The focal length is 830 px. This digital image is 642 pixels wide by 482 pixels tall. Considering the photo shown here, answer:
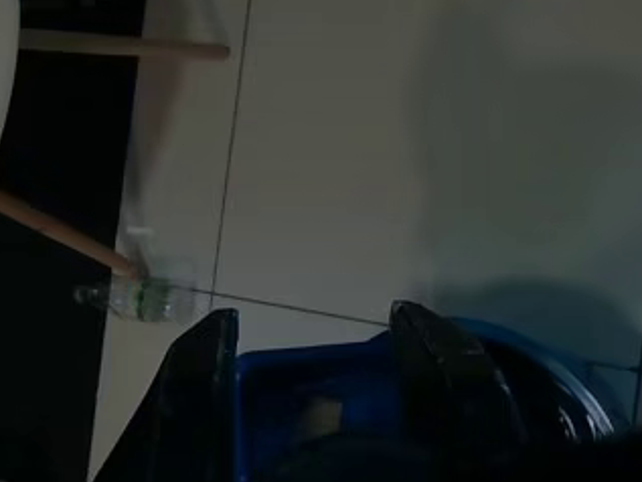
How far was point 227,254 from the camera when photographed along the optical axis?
1185 mm

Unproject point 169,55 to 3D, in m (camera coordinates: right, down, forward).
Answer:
(-0.215, -0.260, 1.132)

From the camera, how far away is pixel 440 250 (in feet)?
3.450

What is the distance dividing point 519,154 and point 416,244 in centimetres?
17.0

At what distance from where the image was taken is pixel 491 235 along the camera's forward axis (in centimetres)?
102.6

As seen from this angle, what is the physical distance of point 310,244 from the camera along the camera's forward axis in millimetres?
1129

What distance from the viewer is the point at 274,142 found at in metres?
1.160

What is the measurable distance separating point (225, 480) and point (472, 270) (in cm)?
94.2

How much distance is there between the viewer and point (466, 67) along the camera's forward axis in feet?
3.422

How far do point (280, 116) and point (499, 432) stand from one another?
1064mm

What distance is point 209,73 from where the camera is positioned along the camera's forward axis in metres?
1.214

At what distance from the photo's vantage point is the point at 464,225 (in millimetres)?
1039

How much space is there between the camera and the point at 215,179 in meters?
1.202

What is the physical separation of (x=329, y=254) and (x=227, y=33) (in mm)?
369

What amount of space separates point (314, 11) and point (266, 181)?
0.812ft

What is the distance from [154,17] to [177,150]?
0.221 meters

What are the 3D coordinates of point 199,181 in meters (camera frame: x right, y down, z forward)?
(-0.184, -0.089, 1.212)

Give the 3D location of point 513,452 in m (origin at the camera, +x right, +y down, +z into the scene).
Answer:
(0.026, 0.028, 0.112)
